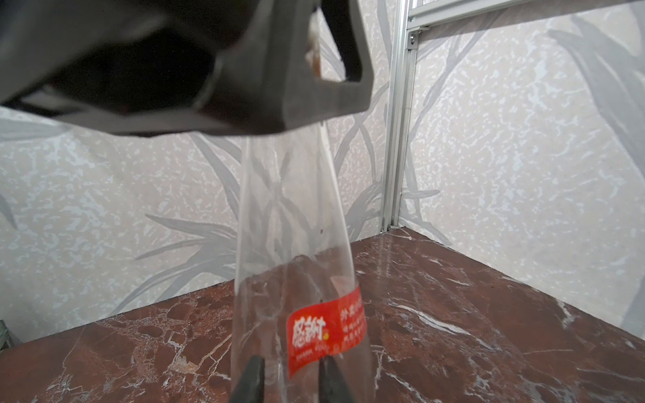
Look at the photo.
Range to point column 322, row 350 (metres)?
=> 0.089
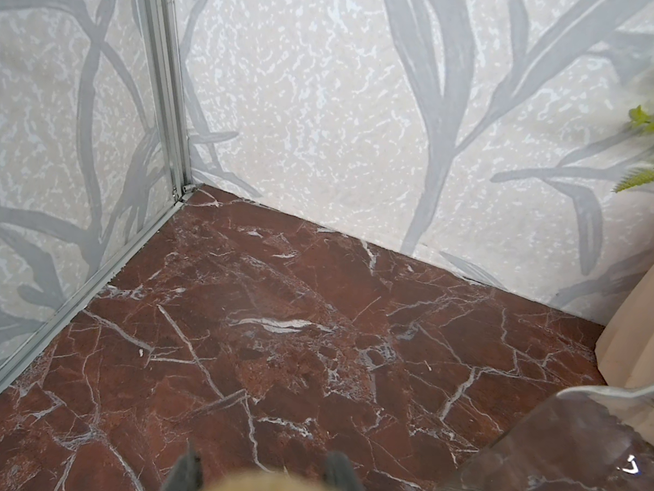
Range to point column 48, row 419 (metres)?
=> 0.308
